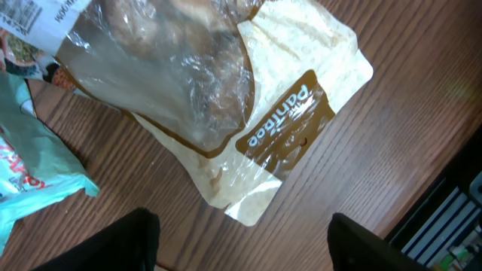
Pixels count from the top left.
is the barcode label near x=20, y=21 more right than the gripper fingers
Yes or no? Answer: no
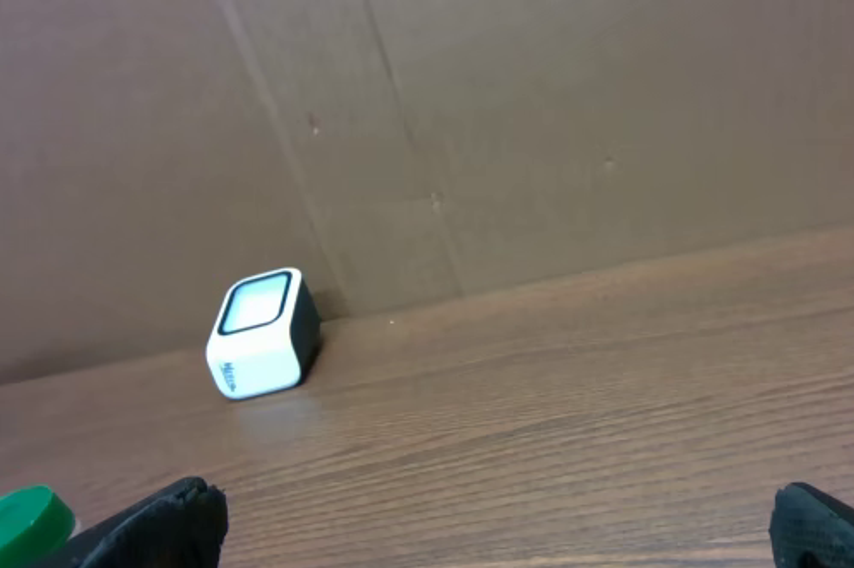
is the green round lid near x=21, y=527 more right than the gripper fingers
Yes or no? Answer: no
